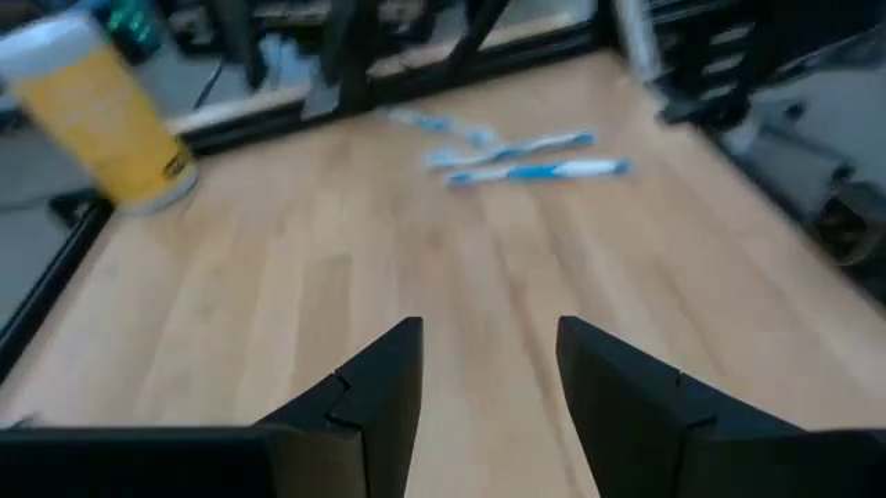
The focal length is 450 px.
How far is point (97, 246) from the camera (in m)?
0.557
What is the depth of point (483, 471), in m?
0.279
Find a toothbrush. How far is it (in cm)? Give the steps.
Location: (611, 166)
Edge pixels: (448, 178), (629, 165)
Apparent span = √((629 - 448)² + (178 - 165)²) = 181 px
Real span ≈ 18.6 cm
Depth = focal length · real span / apparent span = 450 · 18.6 / 181 = 46.2 cm
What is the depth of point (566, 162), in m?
0.465
